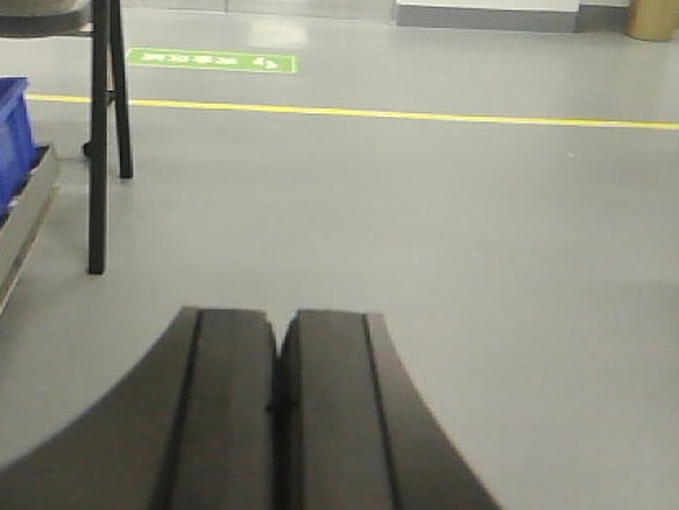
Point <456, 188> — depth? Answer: 2.32 m
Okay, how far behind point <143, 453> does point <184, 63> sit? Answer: 3.21 m
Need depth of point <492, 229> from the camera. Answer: 2.10 m
